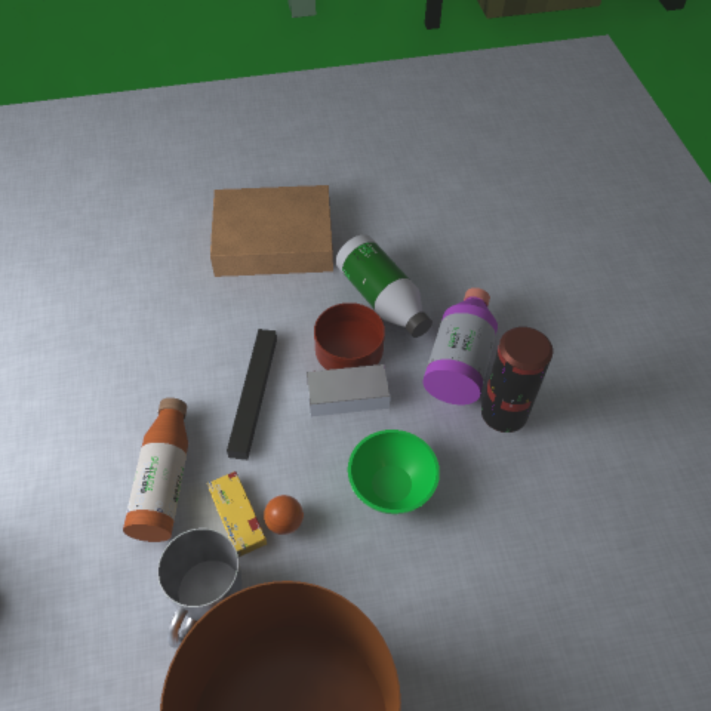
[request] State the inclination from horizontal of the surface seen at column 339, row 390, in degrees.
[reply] 0
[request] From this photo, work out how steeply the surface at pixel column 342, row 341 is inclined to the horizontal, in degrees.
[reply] 0
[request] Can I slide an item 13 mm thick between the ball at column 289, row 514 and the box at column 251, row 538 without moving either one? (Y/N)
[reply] N
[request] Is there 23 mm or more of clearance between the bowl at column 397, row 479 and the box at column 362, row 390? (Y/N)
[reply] Y
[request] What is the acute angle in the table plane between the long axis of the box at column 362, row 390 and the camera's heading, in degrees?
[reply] 82
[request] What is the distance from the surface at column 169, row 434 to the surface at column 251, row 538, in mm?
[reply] 139
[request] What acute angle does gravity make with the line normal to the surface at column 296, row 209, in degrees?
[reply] 0
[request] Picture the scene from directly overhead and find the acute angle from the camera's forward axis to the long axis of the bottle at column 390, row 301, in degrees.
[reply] 34
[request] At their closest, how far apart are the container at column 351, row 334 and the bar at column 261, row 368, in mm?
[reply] 47
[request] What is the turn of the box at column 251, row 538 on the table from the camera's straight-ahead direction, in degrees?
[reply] 27
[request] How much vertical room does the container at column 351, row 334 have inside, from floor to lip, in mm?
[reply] 33
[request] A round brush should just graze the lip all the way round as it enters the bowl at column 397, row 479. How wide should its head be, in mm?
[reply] 87
